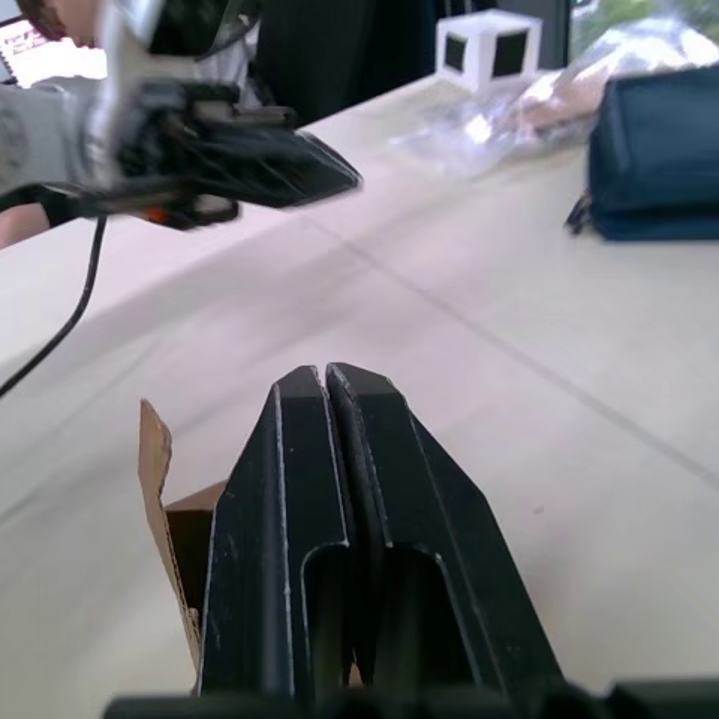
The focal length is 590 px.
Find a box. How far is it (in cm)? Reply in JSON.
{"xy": [487, 51], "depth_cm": 57.6}
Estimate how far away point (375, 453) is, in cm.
6.8
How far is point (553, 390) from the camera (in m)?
0.297
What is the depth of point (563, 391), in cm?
29.5
